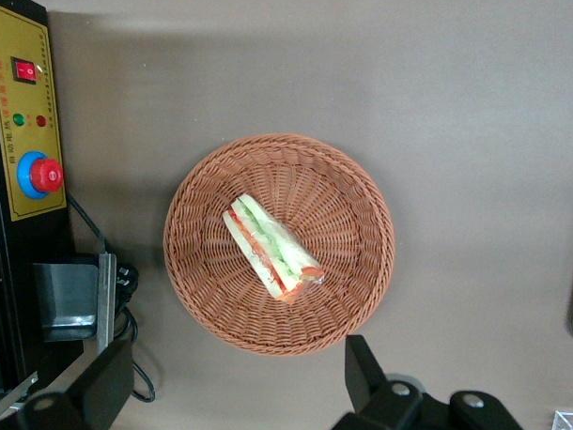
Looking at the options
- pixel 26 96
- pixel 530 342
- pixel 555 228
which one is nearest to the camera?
pixel 26 96

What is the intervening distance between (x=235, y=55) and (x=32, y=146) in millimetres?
274

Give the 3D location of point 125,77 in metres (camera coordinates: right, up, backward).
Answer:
(-0.214, 0.183, -0.486)

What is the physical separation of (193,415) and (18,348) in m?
0.279

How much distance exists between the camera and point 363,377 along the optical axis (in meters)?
0.119

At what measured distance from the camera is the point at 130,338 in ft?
1.808

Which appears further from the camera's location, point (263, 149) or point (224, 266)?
point (224, 266)

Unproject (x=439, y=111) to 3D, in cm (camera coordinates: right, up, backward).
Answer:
(19.8, 13.5, -46.9)

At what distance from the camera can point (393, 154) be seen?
19.00 inches

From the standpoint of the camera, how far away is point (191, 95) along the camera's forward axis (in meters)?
0.485

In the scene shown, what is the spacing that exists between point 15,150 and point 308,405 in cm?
52.7

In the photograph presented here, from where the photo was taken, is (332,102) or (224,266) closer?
(332,102)

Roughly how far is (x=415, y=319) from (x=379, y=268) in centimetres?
12.8

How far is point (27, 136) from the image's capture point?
0.439m

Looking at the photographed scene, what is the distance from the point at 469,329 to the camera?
20.62 inches

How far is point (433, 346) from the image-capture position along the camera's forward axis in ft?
1.747

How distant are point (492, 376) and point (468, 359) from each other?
0.155 feet

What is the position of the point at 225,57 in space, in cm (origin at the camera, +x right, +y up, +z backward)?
(-7.8, 20.4, -47.3)

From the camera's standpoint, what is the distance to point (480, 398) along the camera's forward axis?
9.8cm

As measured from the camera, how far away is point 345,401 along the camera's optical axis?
55.9cm

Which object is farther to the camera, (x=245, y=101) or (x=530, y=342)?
(x=530, y=342)

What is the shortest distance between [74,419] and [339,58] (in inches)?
18.35

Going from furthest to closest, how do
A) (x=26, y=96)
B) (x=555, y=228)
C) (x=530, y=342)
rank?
(x=530, y=342), (x=555, y=228), (x=26, y=96)
